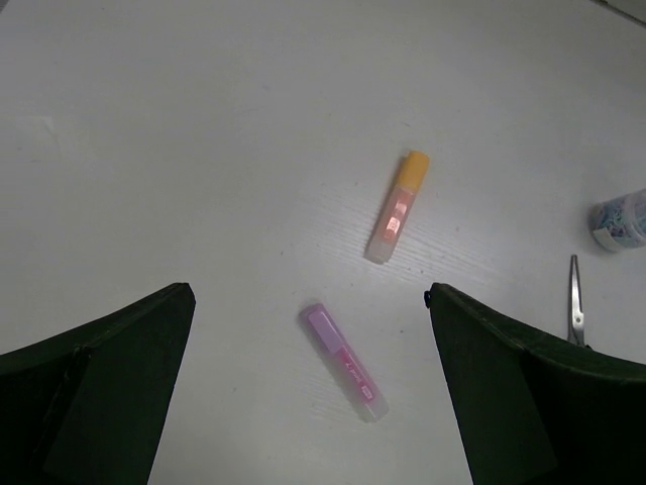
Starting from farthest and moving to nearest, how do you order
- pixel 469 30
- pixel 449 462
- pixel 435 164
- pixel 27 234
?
pixel 469 30, pixel 435 164, pixel 449 462, pixel 27 234

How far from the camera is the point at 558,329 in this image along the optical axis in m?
0.41

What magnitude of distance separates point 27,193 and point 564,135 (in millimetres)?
555

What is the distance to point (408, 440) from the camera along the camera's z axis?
0.36 m

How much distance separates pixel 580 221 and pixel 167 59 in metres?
0.47

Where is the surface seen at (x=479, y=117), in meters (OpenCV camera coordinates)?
(0.171, -0.145, 0.437)

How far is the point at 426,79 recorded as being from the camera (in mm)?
433

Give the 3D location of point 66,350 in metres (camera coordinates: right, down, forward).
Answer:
(-0.056, 0.022, 0.084)

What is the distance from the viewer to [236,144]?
38.0 cm

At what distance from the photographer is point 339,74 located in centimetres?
41.4

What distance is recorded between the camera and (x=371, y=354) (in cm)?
37.0

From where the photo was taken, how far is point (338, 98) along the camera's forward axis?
16.08 inches

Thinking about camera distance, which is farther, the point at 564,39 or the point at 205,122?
the point at 564,39

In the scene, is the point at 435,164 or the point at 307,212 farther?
the point at 435,164

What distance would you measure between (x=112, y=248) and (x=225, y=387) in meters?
0.16

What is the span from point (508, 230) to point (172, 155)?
0.35 metres

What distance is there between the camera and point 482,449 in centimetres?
10.2

